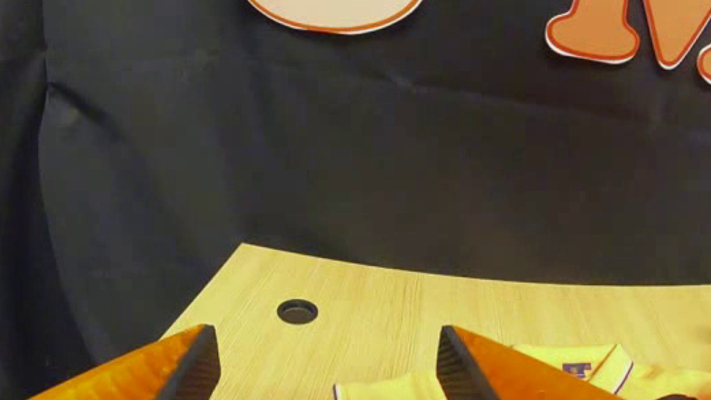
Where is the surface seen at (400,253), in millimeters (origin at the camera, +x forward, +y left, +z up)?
(675, -70, -95)

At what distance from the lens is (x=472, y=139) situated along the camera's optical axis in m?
0.545

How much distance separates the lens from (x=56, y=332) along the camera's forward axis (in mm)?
609

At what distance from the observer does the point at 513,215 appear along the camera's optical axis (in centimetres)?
59.6

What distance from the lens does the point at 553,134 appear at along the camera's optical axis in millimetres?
512

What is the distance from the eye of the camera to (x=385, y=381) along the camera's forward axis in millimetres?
470

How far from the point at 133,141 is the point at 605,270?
771mm

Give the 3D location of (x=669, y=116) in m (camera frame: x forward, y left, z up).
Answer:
(0.462, -0.420, 0.108)

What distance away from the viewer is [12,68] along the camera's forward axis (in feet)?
1.479

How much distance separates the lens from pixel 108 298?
2.193ft

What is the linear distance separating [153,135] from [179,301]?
13.26 inches

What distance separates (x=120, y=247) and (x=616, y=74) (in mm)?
779

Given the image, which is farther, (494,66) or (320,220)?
(320,220)

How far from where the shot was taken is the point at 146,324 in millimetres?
710

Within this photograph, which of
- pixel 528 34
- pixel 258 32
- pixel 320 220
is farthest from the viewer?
pixel 320 220

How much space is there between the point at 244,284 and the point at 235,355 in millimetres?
158

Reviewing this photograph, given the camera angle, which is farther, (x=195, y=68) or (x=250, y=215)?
(x=250, y=215)

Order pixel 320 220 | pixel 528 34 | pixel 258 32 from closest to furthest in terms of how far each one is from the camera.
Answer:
1. pixel 528 34
2. pixel 258 32
3. pixel 320 220

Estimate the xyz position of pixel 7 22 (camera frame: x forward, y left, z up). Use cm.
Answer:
(41.4, 48.5, 26.3)

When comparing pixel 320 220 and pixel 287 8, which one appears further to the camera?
pixel 320 220

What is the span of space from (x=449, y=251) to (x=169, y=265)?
45.6 centimetres

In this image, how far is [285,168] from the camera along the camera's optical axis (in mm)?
637

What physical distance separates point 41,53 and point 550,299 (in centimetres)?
88.6
